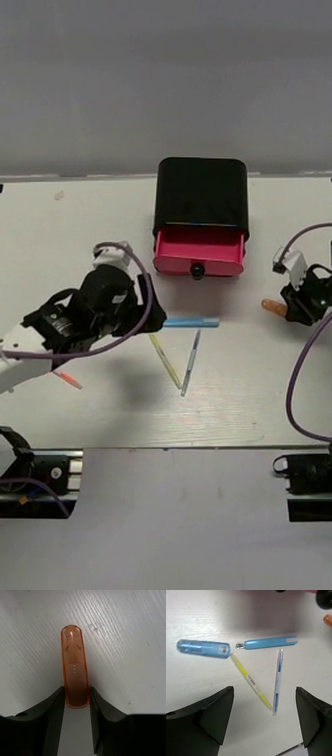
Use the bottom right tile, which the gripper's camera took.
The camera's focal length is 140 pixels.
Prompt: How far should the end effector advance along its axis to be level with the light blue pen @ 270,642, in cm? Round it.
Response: ~15 cm.

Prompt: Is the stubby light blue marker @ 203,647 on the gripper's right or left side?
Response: Left.

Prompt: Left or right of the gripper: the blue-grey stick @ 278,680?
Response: Right.

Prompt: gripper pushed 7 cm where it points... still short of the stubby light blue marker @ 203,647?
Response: Yes.

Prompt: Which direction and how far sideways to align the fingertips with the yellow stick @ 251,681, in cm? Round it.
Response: Left 3 cm.

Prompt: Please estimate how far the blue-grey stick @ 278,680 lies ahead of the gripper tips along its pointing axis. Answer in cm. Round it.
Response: ~10 cm.

